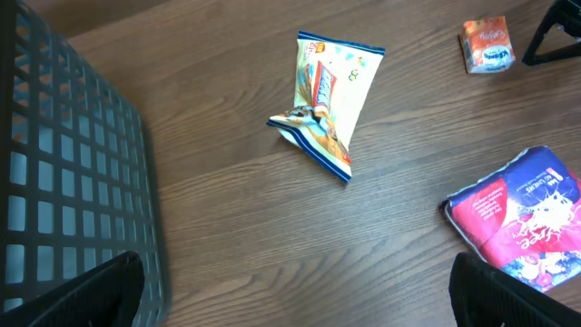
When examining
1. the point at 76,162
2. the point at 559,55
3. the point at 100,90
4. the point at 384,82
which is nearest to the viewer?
the point at 76,162

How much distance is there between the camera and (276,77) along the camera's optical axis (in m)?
0.485

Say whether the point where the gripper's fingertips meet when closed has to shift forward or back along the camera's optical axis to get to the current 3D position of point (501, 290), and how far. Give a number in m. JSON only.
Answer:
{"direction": "back", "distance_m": 0.027}

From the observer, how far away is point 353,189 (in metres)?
0.410

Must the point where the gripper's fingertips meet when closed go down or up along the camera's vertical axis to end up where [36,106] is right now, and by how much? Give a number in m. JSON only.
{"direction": "up", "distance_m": 0.085}

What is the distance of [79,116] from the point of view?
1.026 feet

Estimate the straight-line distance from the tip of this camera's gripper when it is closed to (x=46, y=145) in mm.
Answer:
273

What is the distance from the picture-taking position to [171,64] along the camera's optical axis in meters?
0.533

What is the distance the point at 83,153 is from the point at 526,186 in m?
0.471

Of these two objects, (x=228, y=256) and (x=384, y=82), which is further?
(x=384, y=82)

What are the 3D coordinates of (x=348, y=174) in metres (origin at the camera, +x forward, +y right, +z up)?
(0.377, 0.072, -0.014)

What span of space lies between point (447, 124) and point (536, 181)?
0.129 m

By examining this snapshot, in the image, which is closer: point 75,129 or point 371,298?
point 75,129

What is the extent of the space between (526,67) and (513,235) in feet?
0.852

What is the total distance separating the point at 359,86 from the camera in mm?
438

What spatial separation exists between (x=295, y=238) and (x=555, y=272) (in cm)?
28.2

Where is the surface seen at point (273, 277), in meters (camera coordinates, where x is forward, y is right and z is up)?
(0.394, -0.024, -0.152)

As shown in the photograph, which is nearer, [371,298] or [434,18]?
[371,298]

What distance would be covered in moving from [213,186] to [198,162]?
0.050 metres

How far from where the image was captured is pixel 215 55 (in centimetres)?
52.1

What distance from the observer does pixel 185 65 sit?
0.526 m

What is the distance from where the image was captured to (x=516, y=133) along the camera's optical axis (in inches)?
15.48

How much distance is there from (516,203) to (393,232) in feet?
0.452

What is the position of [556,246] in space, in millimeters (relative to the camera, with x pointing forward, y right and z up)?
(297, 269, -84)

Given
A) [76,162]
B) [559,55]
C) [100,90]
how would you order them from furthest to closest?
[100,90] → [559,55] → [76,162]

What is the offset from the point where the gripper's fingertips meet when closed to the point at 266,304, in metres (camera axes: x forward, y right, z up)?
(0.290, -0.032, -0.151)

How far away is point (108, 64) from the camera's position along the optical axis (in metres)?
0.562
